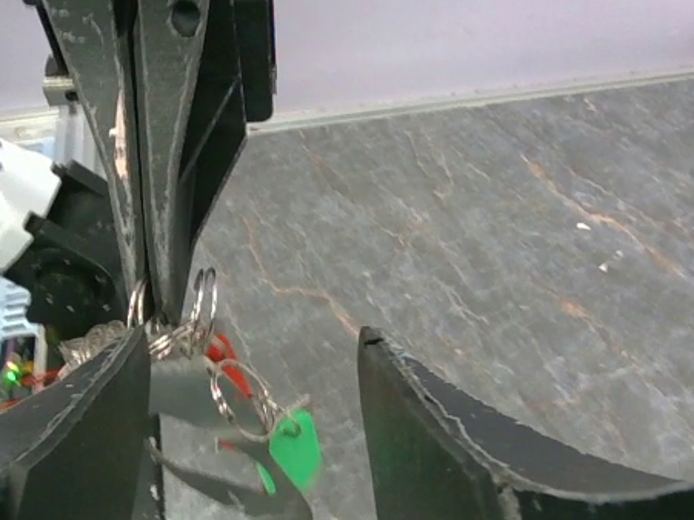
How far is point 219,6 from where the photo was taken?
0.18 metres

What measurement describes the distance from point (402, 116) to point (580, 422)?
1.178ft

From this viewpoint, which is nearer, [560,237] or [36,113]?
[560,237]

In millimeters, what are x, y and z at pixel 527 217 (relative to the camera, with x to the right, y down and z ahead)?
(158, -38, 619)

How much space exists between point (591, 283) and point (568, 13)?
350mm

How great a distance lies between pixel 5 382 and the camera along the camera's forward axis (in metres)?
0.46

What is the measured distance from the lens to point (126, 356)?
0.398ft

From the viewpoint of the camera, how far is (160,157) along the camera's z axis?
6.60 inches

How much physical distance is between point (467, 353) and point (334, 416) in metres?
0.12

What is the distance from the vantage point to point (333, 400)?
0.49m

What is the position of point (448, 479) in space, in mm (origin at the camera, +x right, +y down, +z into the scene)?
(12, 27, 84)

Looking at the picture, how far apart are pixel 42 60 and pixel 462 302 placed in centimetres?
47.6

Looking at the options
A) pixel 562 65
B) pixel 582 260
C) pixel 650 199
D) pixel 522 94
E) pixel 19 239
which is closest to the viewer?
pixel 19 239

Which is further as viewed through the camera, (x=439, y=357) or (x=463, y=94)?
(x=463, y=94)

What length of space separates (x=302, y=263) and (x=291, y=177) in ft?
0.35

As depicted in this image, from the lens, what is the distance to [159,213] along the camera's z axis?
170mm

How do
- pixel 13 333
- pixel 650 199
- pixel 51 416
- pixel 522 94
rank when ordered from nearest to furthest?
pixel 51 416
pixel 13 333
pixel 650 199
pixel 522 94

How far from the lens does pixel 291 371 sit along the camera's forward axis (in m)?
0.50

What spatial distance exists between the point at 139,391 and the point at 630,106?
0.71 m

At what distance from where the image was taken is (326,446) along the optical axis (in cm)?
46.2

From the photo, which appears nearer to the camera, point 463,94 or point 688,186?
point 688,186

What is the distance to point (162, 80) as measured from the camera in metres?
0.17

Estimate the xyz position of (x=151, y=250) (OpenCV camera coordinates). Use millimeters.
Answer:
(-52, -3, 172)
